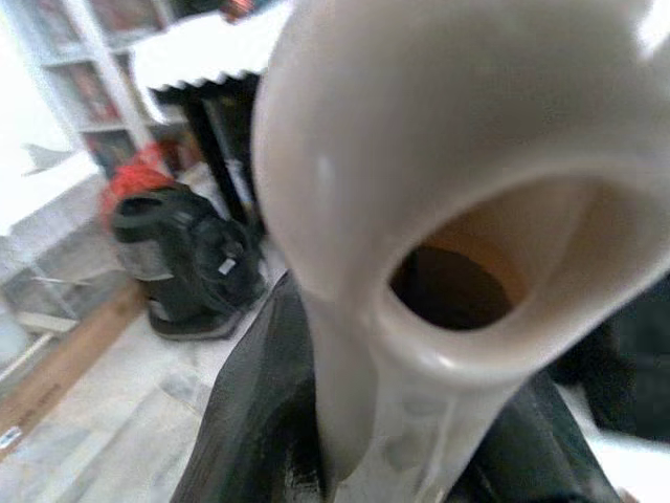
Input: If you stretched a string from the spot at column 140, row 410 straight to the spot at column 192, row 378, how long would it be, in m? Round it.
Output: ~0.13m
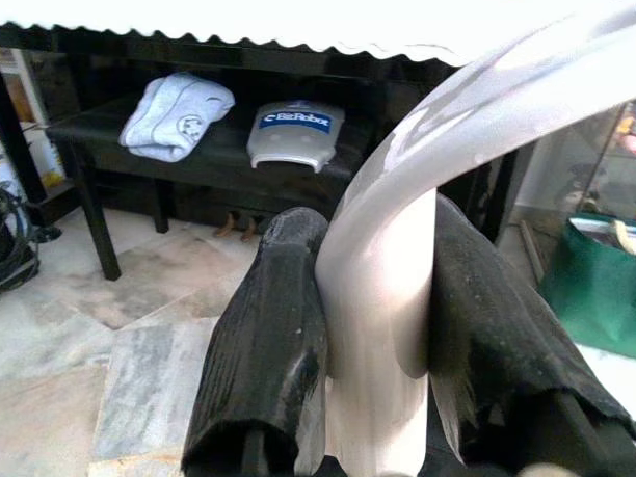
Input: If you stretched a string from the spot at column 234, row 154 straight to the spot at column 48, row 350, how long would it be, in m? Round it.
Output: ~0.63m
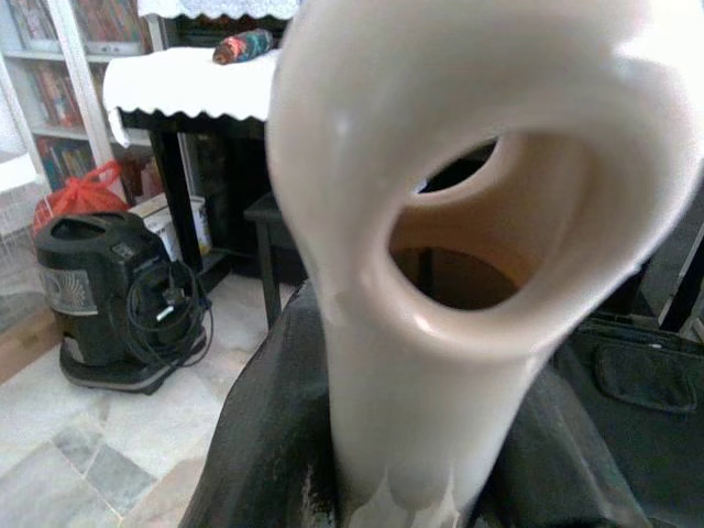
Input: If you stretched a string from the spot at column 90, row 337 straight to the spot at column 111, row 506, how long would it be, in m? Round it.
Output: ~0.36m
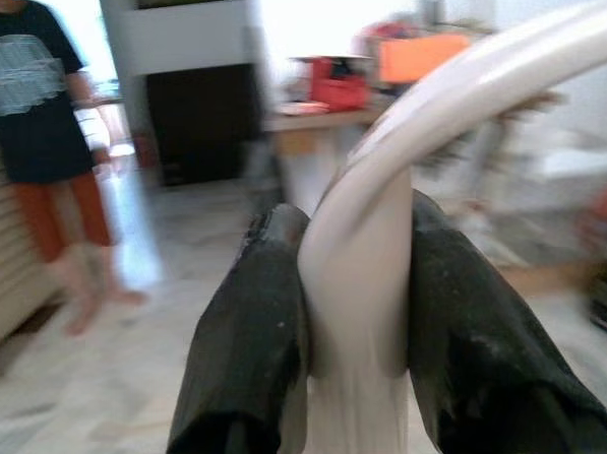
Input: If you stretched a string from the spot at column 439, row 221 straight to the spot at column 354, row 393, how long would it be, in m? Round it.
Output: ~0.04m
